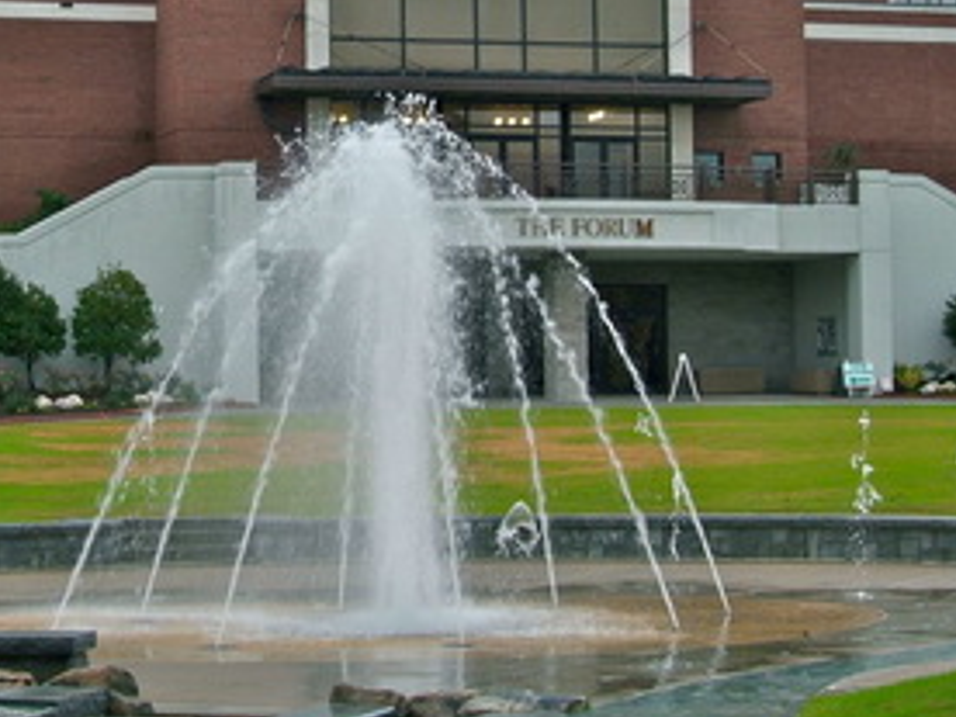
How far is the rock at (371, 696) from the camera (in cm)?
1280.9
